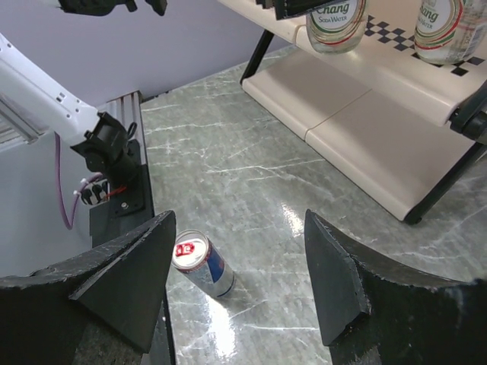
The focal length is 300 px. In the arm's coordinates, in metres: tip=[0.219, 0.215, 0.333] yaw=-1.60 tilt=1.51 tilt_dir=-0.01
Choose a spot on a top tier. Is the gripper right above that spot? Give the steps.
Top tier: pixel (384, 62)
Spot straight below the gripper: (293, 333)
Gap right in the picture ≈ 0.141 m
Gap up in the picture ≈ 0.236 m
Picture right, in the arm's axes = (cos(yaw), sin(yaw)) = (cos(-1.60), sin(-1.60)) = (-0.029, -1.000)
Picture up, in the arm's axes = (-sin(yaw), cos(yaw)) = (1.000, -0.029)
Move = gap right × picture right + gap up × picture up = 0.141 × (-0.029, -1.000) + 0.236 × (1.000, -0.029) = (0.232, -0.148) m
New position = tip + move = (0.219, 0.215) + (0.232, -0.148) = (0.451, 0.067) m
Distance to move = √(0.232² + (-0.148)²) = 0.275 m
Lined up (within 0.02 m)? 0.275 ≥ 0.02, so no
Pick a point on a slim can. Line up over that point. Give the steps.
Slim can: pixel (196, 258)
Spot straight below the gripper: (293, 333)
Gap right in the picture ≈ -0.098 m
Gap up in the picture ≈ 0.060 m
Picture right, in the arm's axes = (cos(yaw), sin(yaw)) = (cos(-1.60), sin(-1.60)) = (-0.029, -1.000)
Picture up, in the arm's axes = (-sin(yaw), cos(yaw)) = (1.000, -0.029)
Move = gap right × picture right + gap up × picture up = -0.098 × (-0.029, -1.000) + 0.060 × (1.000, -0.029) = (0.063, 0.096) m
New position = tip + move = (0.219, 0.215) + (0.063, 0.096) = (0.282, 0.311) m
Distance to move = √(0.063² + 0.096²) = 0.115 m
Lined up before the move (within 0.02 m)? 0.115 ≥ 0.02, so no
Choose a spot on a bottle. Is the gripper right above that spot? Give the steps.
Bottle: pixel (335, 26)
Spot straight below the gripper: (293, 333)
Gap right in the picture ≈ 0.086 m
Gap up in the picture ≈ 0.236 m
Picture right, in the arm's axes = (cos(yaw), sin(yaw)) = (cos(-1.60), sin(-1.60)) = (-0.029, -1.000)
Picture up, in the arm's axes = (-sin(yaw), cos(yaw)) = (1.000, -0.029)
Move = gap right × picture right + gap up × picture up = 0.086 × (-0.029, -1.000) + 0.236 × (1.000, -0.029) = (0.234, -0.093) m
New position = tip + move = (0.219, 0.215) + (0.234, -0.093) = (0.453, 0.122) m
Distance to move = √(0.234² + (-0.093)²) = 0.252 m
Lined up (within 0.02 m)? 0.252 ≥ 0.02, so no
